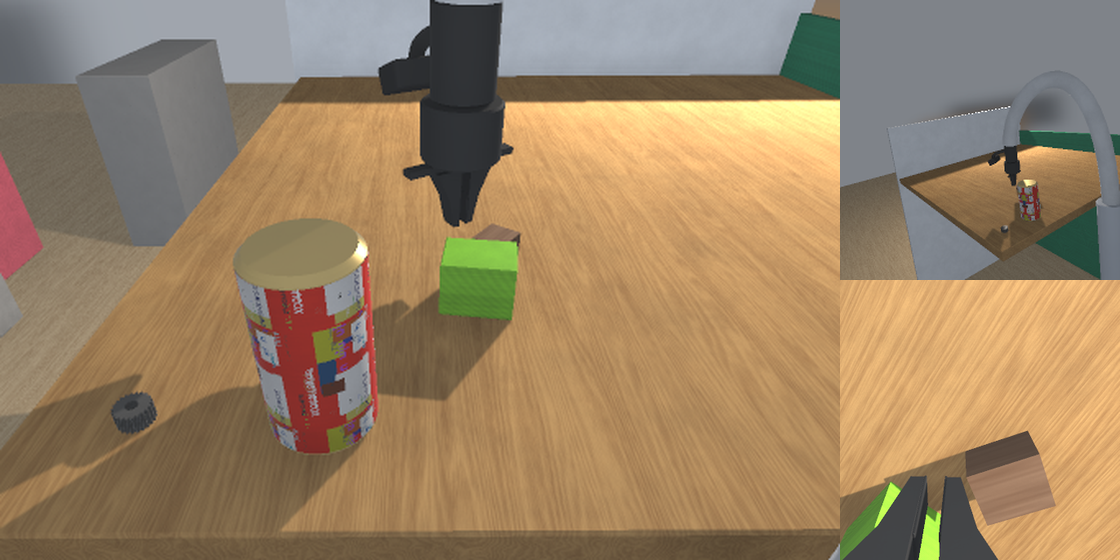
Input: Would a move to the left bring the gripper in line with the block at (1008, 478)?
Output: No.
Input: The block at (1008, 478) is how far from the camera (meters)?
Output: Roughly 0.132 meters.
